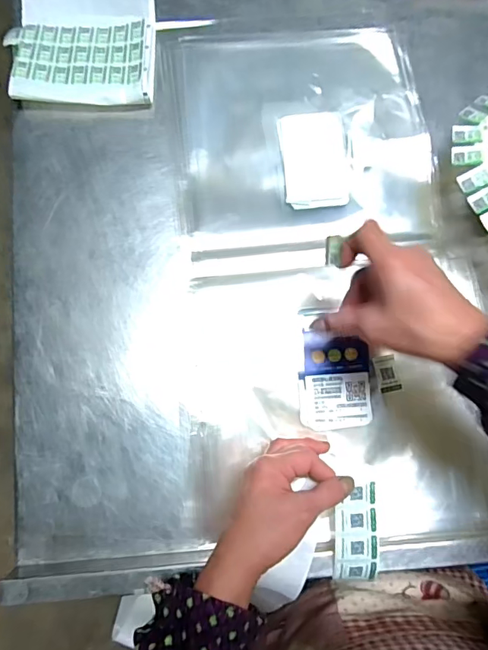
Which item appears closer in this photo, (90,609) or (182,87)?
(182,87)

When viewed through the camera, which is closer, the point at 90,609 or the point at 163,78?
the point at 163,78

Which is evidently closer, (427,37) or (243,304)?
(243,304)

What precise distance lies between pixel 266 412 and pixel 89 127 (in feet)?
1.186

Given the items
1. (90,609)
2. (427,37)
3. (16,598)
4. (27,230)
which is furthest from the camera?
(90,609)

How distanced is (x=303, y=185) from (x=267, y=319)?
0.478ft

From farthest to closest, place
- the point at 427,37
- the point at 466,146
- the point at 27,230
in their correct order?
the point at 427,37 > the point at 27,230 > the point at 466,146

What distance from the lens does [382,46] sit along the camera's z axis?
20.62 inches

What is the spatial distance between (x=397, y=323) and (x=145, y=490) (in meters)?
0.284

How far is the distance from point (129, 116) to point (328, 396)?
0.368 metres

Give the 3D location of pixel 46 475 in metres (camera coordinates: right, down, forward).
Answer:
(-0.192, 0.148, 0.434)

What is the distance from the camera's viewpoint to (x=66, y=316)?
0.465 m

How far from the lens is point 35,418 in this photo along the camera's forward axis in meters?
0.445

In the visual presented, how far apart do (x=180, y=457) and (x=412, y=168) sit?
14.85 inches

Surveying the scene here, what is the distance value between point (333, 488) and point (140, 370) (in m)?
0.216

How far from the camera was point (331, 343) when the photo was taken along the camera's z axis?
1.464 ft

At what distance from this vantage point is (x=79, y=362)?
45.7cm

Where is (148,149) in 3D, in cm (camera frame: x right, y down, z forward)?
(-10.4, -18.8, 50.2)

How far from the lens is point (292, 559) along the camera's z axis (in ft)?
1.276

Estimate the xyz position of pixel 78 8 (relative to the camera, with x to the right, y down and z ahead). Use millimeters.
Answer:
(-187, -356, 532)

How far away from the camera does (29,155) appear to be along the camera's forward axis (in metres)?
0.501

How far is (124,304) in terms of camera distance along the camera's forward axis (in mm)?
468

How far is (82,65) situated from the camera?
51.1cm
